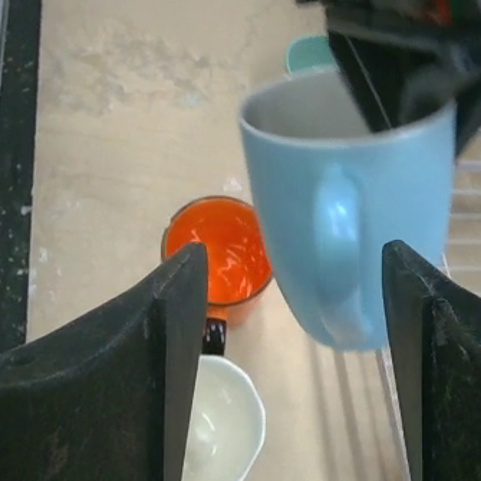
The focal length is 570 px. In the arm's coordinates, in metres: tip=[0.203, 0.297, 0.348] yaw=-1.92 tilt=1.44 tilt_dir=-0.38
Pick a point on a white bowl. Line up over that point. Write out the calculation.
White bowl: at (226, 435)
Going straight down, the gripper lands at: (195, 436)
Error right in the image ≈ 0.018 m
Error up in the image ≈ -0.004 m
Image right, in the arm's axes = (cos(yaw), sin(yaw)) = (cos(-1.92), sin(-1.92)) = (-0.342, -0.940)
Image up, in the arm's axes = (-sin(yaw), cos(yaw)) = (0.940, -0.342)
Move = error right × image right + error up × image up = 0.018 × (-0.342, -0.940) + (-0.004) × (0.940, -0.342) = (-0.010, -0.016) m
Target = tip + move = (0.203, 0.297) + (-0.010, -0.016) = (0.193, 0.281) m
Distance to move = √((-0.010)² + (-0.016)²) = 0.019 m
Lined up before the move (within 0.02 m)? 0.019 < 0.02, so yes
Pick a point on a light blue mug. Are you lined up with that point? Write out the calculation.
Light blue mug: at (341, 190)
Going straight down, the gripper lands at: (195, 436)
Error right in the image ≈ 0.018 m
Error up in the image ≈ 0.031 m
Image right, in the arm's axes = (cos(yaw), sin(yaw)) = (cos(-1.92), sin(-1.92)) = (-0.342, -0.940)
Image up, in the arm's axes = (-sin(yaw), cos(yaw)) = (0.940, -0.342)
Move = error right × image right + error up × image up = 0.018 × (-0.342, -0.940) + 0.031 × (0.940, -0.342) = (0.023, -0.028) m
Target = tip + move = (0.203, 0.297) + (0.023, -0.028) = (0.226, 0.269) m
Distance to move = √(0.023² + (-0.028)²) = 0.036 m
Lined up (within 0.02 m)? 0.036 ≥ 0.02, so no
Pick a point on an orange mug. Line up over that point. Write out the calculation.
Orange mug: at (223, 223)
Going straight down, the gripper lands at: (195, 436)
Error right in the image ≈ 0.004 m
Error up in the image ≈ 0.155 m
Image right, in the arm's axes = (cos(yaw), sin(yaw)) = (cos(-1.92), sin(-1.92)) = (-0.342, -0.940)
Image up, in the arm's axes = (-sin(yaw), cos(yaw)) = (0.940, -0.342)
Move = error right × image right + error up × image up = 0.004 × (-0.342, -0.940) + 0.155 × (0.940, -0.342) = (0.144, -0.057) m
Target = tip + move = (0.203, 0.297) + (0.144, -0.057) = (0.347, 0.240) m
Distance to move = √(0.144² + (-0.057)²) = 0.155 m
Lined up before the move (within 0.02 m)? 0.155 ≥ 0.02, so no
